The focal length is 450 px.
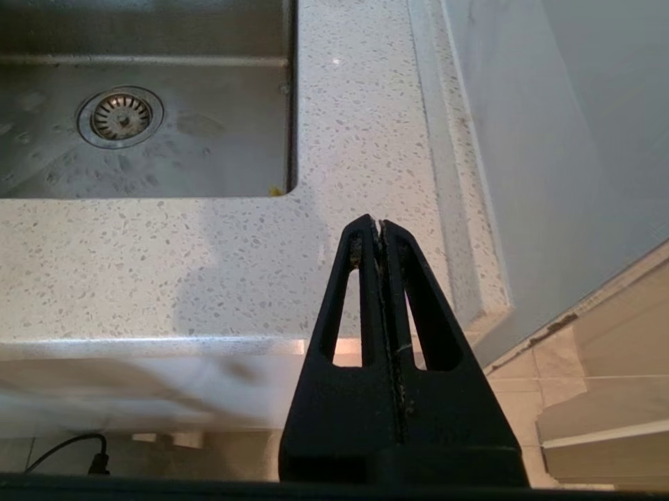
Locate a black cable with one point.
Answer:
(100, 463)

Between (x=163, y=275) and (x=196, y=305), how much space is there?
3.2 centimetres

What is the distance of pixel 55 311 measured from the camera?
0.28 metres

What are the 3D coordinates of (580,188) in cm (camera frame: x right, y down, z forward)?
(9.5, -2.4, 17.4)

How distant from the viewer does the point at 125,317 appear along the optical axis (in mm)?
284

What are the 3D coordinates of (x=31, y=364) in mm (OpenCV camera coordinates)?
(-204, 77, 301)

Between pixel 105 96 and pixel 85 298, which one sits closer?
pixel 85 298

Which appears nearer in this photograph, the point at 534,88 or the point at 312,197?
the point at 534,88

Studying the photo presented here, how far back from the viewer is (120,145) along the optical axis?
581 millimetres

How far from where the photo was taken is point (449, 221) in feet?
0.90

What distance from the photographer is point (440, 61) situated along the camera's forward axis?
0.978 feet

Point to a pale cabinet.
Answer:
(667,361)

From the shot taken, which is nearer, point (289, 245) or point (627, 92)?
point (627, 92)

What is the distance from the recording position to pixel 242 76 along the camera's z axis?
634mm

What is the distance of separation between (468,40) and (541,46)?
3.40 inches

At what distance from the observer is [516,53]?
8.67 inches

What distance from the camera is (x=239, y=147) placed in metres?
0.58

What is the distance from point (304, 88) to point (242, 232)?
0.12 metres

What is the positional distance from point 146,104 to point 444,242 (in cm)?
50.0

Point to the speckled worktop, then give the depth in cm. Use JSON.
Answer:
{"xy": [97, 264], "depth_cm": 29.9}
